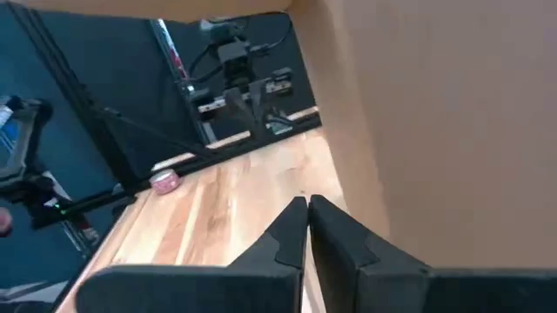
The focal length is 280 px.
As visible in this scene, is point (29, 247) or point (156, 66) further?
point (29, 247)

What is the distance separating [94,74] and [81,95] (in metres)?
0.686

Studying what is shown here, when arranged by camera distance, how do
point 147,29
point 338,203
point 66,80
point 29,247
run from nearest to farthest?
point 338,203, point 66,80, point 147,29, point 29,247

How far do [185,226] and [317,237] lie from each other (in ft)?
1.514

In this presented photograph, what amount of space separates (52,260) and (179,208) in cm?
180.3

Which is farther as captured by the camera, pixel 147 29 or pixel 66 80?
pixel 147 29

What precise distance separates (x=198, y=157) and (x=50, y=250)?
5.530 ft

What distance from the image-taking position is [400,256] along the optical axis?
61mm

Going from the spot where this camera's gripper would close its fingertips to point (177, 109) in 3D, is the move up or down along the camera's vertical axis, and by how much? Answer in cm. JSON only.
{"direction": "up", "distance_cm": 24.4}

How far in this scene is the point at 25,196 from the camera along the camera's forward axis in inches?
27.02

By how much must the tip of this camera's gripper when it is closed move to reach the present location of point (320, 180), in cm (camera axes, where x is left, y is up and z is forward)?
(-6.3, -2.1, 38.6)

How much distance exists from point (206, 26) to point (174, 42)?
808mm

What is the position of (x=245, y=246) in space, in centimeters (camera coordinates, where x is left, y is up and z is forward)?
(4.7, -12.6, 40.1)

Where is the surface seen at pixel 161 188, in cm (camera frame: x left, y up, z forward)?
(27.5, -7.1, 66.1)

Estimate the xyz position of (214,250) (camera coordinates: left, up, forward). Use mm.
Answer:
(95, -137, 417)

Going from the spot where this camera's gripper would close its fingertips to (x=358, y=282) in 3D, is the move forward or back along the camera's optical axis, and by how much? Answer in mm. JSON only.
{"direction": "back", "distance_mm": 51}

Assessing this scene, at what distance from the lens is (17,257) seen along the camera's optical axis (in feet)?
5.716

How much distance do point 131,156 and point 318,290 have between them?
63.4 centimetres

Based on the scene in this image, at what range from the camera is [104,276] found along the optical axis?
0.034m

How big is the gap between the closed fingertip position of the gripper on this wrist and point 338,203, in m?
0.325

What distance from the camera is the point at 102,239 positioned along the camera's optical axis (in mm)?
564

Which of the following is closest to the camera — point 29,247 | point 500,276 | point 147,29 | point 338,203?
point 500,276

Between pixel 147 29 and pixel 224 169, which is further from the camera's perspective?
pixel 147 29

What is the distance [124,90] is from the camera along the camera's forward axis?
122.4 cm

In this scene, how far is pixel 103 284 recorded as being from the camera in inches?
1.34

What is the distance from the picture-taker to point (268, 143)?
735 mm

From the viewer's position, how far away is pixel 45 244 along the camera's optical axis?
1726 millimetres
